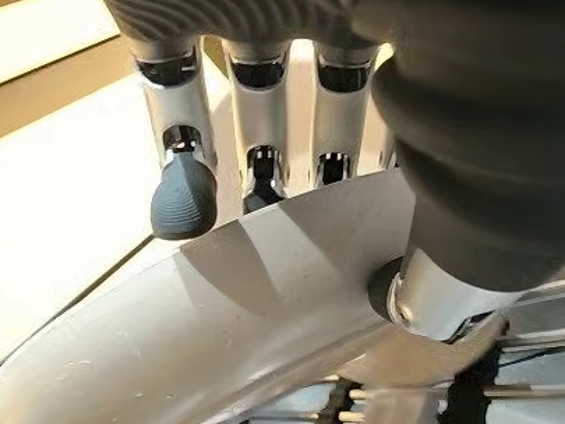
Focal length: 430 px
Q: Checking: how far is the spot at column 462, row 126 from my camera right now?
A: It's 5.8cm away.
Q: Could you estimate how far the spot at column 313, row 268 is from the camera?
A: Estimated at 11.5cm.
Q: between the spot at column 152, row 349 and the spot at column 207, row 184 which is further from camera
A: I think the spot at column 207, row 184.
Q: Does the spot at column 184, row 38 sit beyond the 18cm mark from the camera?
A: no
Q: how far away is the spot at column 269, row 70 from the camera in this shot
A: Estimated at 14.7cm.
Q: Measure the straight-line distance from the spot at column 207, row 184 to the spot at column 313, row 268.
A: It's about 4.6cm.
